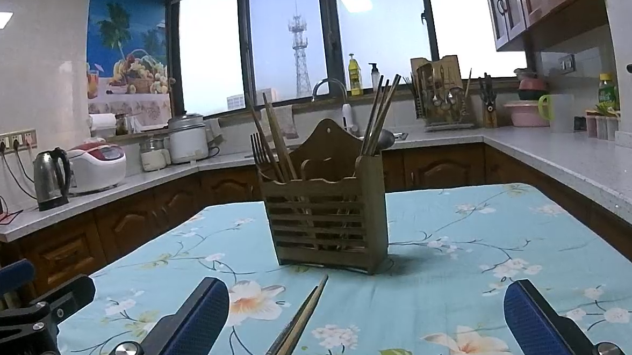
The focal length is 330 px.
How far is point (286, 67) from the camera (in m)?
2.166
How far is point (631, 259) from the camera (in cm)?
31.8
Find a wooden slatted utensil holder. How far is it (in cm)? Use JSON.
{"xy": [329, 217], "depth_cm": 38.9}
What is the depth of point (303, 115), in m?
2.023
